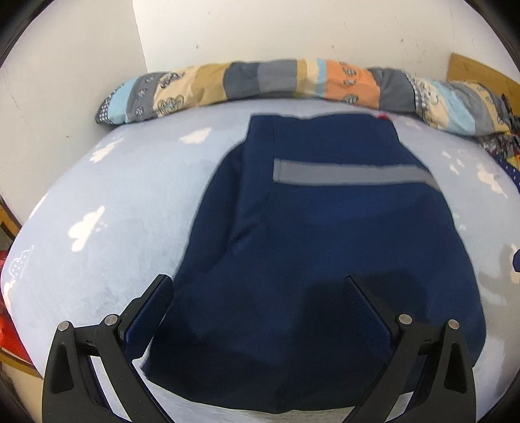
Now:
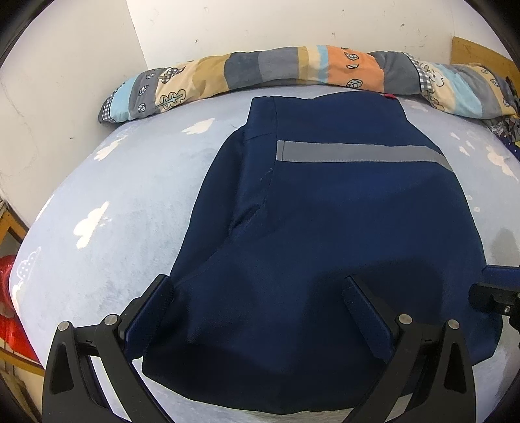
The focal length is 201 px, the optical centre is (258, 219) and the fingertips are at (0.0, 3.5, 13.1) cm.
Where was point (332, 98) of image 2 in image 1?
[328, 119]
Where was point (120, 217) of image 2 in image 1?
[117, 224]
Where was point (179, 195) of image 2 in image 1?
[176, 206]
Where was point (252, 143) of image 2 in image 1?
[250, 162]
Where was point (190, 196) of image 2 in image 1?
[187, 207]
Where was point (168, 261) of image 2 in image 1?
[165, 270]
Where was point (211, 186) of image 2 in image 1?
[211, 200]
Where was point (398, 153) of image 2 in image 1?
[389, 173]
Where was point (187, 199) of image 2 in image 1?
[184, 210]
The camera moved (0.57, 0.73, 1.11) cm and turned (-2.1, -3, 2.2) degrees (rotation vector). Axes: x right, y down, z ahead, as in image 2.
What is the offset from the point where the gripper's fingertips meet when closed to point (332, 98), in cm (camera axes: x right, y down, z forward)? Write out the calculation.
In image 1: (328, 119)
Lens distortion: too large to triangulate
Estimated depth: about 21.4 cm
Right of the camera: about 9.6 cm
Down from the camera: about -15.7 cm
Offset = (right, down, depth) - fingertips = (9.6, -15.7, 21.4) - (0.0, 3.5, 13.1) = (9.6, -19.2, 8.3) cm
Between the fingers? no
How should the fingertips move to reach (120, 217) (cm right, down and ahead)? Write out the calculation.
In image 1: (117, 224)
Lens distortion: too large to triangulate
Estimated depth: about 23.7 cm
Right of the camera: about -19.7 cm
Down from the camera: about -0.2 cm
Offset = (right, down, depth) - fingertips = (-19.7, -0.2, 23.7) - (0.0, 3.5, 13.1) = (-19.7, -3.7, 10.6) cm
Between the fingers? no
